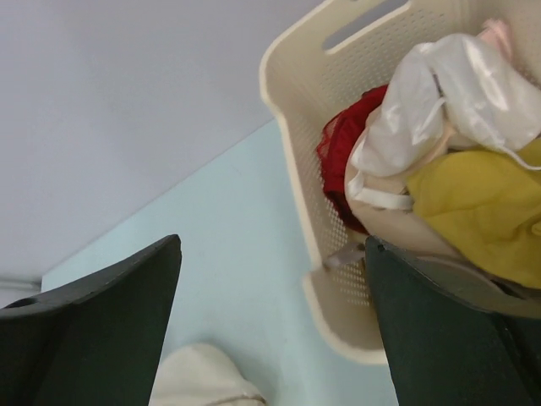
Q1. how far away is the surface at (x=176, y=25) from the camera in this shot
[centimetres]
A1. approximately 41.3 cm

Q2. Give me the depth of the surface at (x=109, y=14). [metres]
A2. approximately 0.383 m

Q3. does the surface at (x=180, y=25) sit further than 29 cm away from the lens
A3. yes

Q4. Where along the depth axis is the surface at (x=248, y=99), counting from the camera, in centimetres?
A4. approximately 54.2 cm

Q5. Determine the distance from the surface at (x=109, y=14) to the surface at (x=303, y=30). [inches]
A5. approximately 9.0 in

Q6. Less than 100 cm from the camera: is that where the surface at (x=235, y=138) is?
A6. yes

